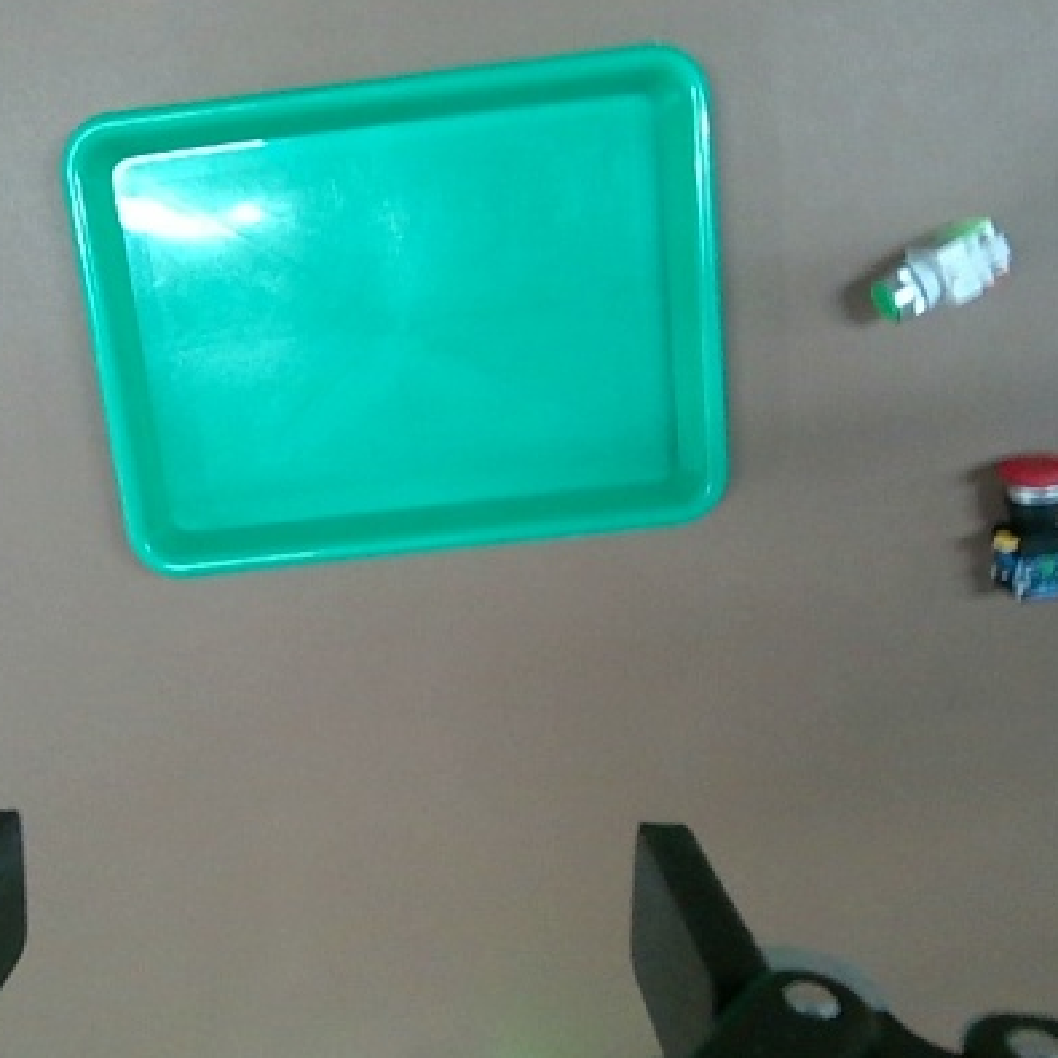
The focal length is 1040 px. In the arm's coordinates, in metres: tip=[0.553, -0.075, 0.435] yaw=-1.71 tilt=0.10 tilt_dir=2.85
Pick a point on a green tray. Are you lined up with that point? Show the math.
Green tray: at (408, 312)
Going straight down, the gripper lands at: (390, 457)
Gap right in the picture ≈ 0.012 m
Gap up in the picture ≈ 0.082 m
Picture right, in the arm's axes = (cos(yaw), sin(yaw)) = (cos(-1.71), sin(-1.71)) = (-0.139, -0.990)
Picture up, in the arm's axes = (-sin(yaw), cos(yaw)) = (0.990, -0.139)
Move = gap right * picture right + gap up * picture up = 0.012 * (-0.139, -0.990) + 0.082 * (0.990, -0.139) = (0.080, -0.023) m
Goal = tip + move = (0.553, -0.075) + (0.080, -0.023) = (0.633, -0.098) m
Distance to move = sqrt(0.080^2 + (-0.023)^2) = 0.083 m
Lined up (within 0.02 m)? 0.083 >= 0.02, so no
